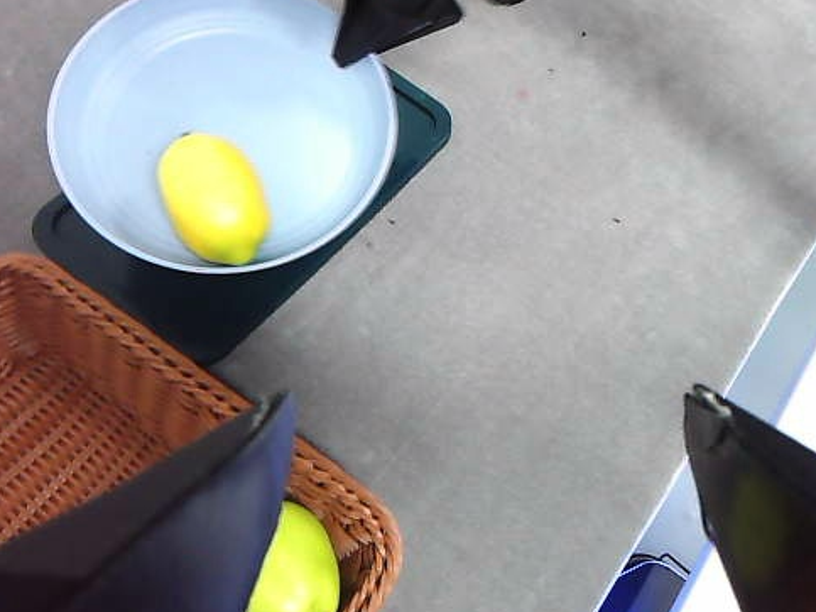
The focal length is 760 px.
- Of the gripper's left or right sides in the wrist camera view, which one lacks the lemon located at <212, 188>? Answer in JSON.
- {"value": "right"}
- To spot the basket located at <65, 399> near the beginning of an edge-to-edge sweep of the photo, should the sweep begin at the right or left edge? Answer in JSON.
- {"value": "left"}
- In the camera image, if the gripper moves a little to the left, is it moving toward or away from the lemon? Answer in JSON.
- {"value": "toward"}
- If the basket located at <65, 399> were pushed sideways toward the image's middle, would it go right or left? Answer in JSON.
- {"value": "right"}
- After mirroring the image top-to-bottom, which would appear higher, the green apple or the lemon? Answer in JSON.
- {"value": "the green apple"}
